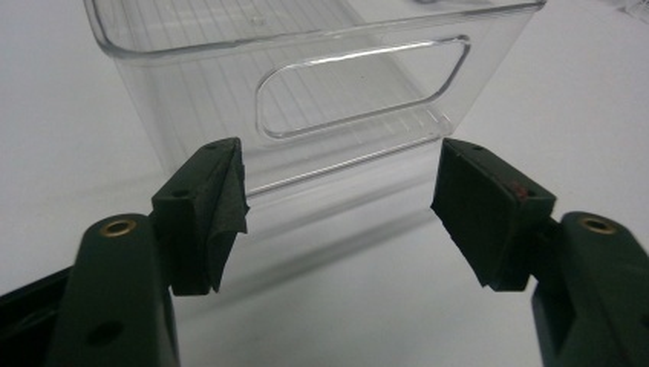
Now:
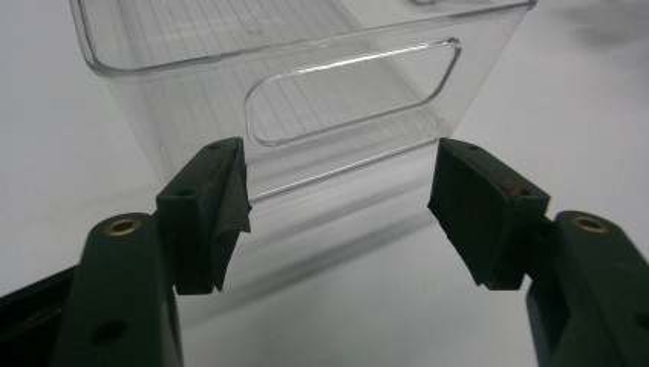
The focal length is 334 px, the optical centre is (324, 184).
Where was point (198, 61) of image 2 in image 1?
[211, 47]
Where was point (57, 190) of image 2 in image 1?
[53, 176]
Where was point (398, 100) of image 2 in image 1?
[401, 97]
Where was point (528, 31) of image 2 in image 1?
[528, 33]
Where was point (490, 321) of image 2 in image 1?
[489, 318]
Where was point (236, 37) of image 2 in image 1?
[238, 27]
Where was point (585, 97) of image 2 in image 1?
[582, 100]
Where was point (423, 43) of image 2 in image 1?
[433, 39]
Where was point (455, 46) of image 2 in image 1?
[464, 43]
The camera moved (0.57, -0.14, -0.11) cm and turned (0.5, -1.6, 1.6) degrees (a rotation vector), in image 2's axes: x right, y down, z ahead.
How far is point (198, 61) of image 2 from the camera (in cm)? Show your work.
Same point in image 1: (211, 47)
Lens distortion: small
Corrected for the turn = (211, 47) rotated by (-0.5, 1.6, -1.6) degrees = (218, 55)
Parallax in x = 218 - 198 = 20 px
Pixels from centre = 218 - 324 = -106 px
Depth = (focal length × move right - pixels from centre × move ahead) / parallax = (334 × 0.57 - (-106) × (-0.11)) / 20 = (190.38 - 11.66) / 20 = 178.72 / 20 = 8.9 cm
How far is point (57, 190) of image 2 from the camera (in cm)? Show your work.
Same point in image 1: (53, 176)
Lens distortion: small
Corrected for the turn = (53, 176) rotated by (-0.5, 1.6, -1.6) degrees = (68, 186)
Parallax in x = 68 - 57 = 11 px
Pixels from centre = 68 - 324 = -256 px
Depth = (focal length × move right - pixels from centre × move ahead) / parallax = (334 × 0.57 - (-256) × (-0.11)) / 11 = (190.38 - 28.16) / 11 = 162.22 / 11 = 14.7 cm
